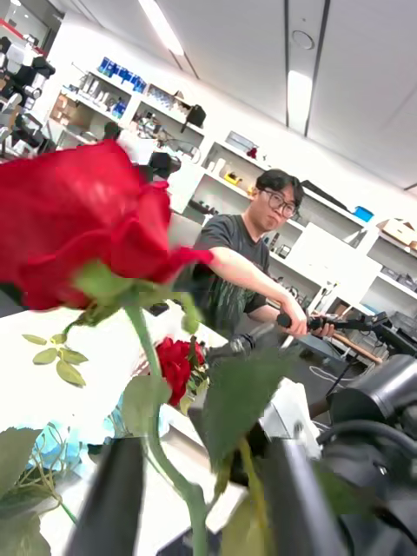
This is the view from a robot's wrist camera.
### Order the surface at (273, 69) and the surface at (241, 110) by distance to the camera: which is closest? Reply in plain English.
Looks like the surface at (273, 69).

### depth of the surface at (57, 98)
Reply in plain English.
5.61 m, roughly.

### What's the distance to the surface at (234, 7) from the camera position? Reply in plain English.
I'd estimate 3.38 m.

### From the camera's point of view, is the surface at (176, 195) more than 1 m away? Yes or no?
yes

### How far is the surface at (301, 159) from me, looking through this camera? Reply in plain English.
5.26 m from the camera.

